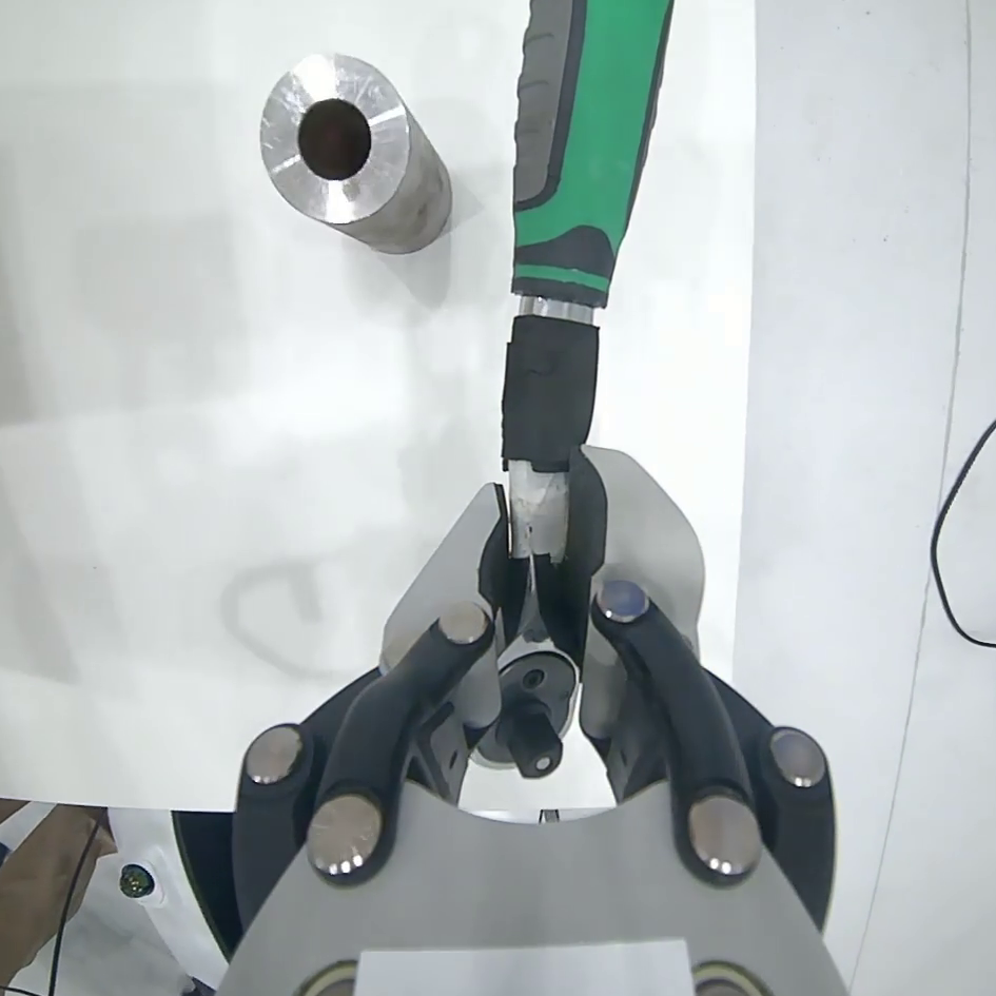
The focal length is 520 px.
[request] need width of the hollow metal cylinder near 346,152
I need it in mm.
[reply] 38 millimetres
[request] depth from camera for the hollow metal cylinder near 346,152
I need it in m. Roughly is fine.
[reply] 0.14 metres
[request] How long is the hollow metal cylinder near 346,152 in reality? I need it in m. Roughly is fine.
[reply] 0.06 metres
